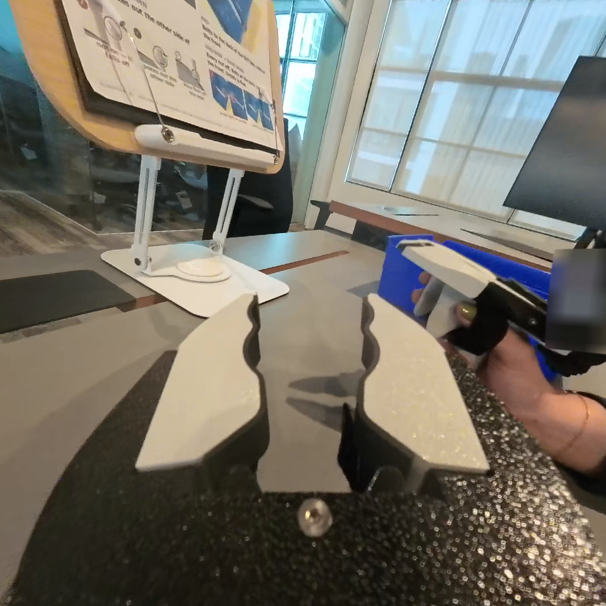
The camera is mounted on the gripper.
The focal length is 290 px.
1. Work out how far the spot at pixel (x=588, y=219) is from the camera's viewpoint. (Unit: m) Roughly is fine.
2.1
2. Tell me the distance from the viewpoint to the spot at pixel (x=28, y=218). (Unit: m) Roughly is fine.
2.3
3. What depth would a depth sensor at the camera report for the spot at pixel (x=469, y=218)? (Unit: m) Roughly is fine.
3.6
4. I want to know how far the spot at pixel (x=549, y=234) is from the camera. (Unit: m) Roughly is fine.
3.3
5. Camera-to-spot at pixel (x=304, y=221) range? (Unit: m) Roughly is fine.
4.6
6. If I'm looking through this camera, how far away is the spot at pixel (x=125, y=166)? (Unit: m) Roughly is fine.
2.7
